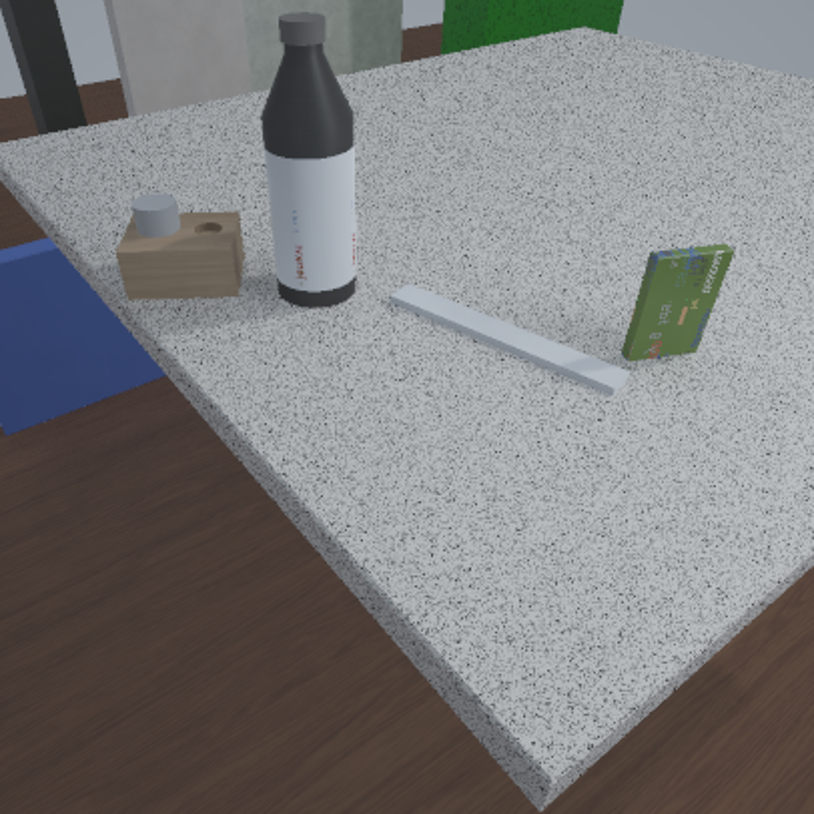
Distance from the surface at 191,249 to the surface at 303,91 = 14.8 cm
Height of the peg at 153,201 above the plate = 2.2 cm
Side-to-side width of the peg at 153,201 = 3.4 cm
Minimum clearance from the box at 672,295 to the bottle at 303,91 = 21.1 cm
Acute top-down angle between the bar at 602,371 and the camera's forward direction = 54 deg
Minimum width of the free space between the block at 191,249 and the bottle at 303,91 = 3.1 cm
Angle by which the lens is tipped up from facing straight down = 51 deg
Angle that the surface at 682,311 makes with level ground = 90 deg
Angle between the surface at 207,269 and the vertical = 0 deg
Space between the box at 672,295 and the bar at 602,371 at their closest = 1.8 cm
